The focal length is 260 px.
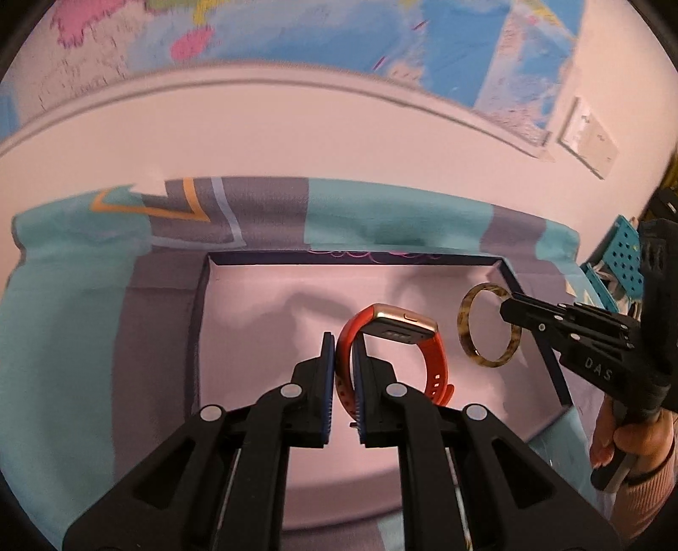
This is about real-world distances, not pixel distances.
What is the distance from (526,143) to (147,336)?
18.07 inches

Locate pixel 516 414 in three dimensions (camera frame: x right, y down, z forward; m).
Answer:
(0.156, 0.125, 0.167)

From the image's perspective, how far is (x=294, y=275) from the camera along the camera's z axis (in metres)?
0.208

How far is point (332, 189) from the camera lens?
0.816 ft

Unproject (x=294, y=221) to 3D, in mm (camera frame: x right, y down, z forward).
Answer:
(-47, -53, 258)

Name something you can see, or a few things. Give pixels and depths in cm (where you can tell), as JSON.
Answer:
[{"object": "open box", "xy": [207, 322], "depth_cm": 16.2}, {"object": "tortoiseshell bangle", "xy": [466, 335]}, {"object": "orange wristband watch", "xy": [437, 360], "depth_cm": 12.9}]

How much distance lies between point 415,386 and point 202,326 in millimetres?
155

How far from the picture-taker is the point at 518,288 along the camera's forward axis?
23.5cm

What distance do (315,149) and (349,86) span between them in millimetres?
70

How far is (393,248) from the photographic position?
0.289m

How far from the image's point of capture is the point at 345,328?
0.381 feet

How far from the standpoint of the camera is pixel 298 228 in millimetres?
264

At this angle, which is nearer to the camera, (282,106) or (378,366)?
(378,366)

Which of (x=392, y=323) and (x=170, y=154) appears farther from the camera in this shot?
(x=170, y=154)

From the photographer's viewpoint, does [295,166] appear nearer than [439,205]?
Yes

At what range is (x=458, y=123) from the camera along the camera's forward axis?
0.742 ft

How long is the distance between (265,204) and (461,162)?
0.745ft

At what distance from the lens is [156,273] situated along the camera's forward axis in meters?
0.184
